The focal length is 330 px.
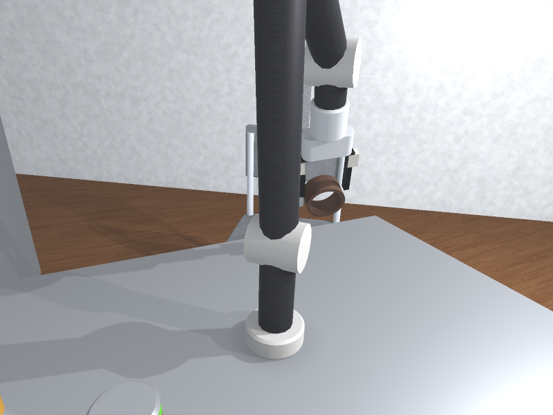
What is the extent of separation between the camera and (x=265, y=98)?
0.382m

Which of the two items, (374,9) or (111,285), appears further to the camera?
(374,9)

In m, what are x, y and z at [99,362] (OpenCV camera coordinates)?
(-0.269, 0.236, 0.506)

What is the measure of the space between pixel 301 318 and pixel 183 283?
278mm

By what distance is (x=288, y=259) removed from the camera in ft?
1.505

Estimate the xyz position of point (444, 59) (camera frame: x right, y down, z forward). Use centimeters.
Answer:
(123.8, -109.5, 246.1)

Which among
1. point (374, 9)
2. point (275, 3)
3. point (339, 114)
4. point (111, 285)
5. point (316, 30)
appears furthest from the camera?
point (374, 9)

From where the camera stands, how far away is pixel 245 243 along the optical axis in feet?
1.568

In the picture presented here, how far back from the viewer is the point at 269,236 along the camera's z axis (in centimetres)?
46.5

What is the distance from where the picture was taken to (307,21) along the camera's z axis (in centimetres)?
44.2

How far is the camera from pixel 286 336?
0.523 meters

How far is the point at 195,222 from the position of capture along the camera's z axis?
8.149 ft

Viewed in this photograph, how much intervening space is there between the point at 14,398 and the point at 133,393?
0.255m

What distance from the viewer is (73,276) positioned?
71.2cm

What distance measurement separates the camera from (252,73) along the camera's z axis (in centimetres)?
271.3

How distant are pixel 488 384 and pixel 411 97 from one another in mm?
2484

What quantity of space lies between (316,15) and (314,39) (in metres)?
0.041

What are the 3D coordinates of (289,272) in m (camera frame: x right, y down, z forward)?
(0.020, 0.096, 0.493)

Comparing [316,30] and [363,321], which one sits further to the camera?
[363,321]

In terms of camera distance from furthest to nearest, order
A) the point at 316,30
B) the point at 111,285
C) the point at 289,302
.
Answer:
the point at 111,285, the point at 289,302, the point at 316,30

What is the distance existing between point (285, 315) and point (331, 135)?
1.075 feet

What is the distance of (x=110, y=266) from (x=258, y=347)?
1.396 ft
